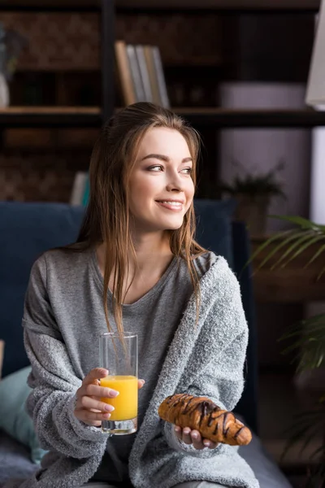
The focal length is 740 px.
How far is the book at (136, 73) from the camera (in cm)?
278.9
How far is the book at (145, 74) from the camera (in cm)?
280.3
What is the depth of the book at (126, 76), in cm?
277.1
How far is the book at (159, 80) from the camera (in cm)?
283.0
